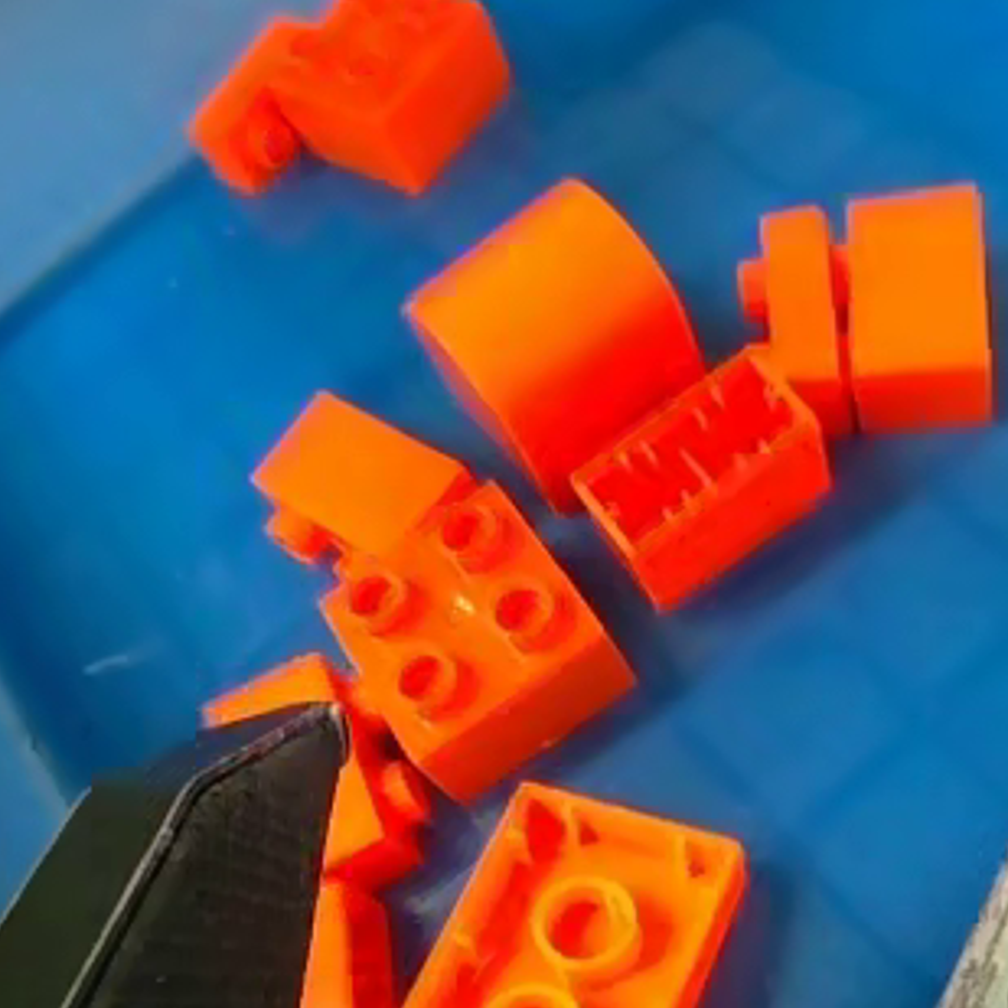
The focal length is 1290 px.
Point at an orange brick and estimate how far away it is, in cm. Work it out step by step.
Location: (915, 246)
Endpoints: (912, 195), (923, 426)
Apparent size = √((923 − 912)² + (426 − 195)²) = 231 px
Actual size ≈ 3.5 cm
Distance = focal length × actual size / apparent size = 1290 × 3.5 / 231 = 19.5 cm
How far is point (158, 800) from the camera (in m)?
0.077
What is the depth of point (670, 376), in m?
0.191
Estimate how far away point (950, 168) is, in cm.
20.9
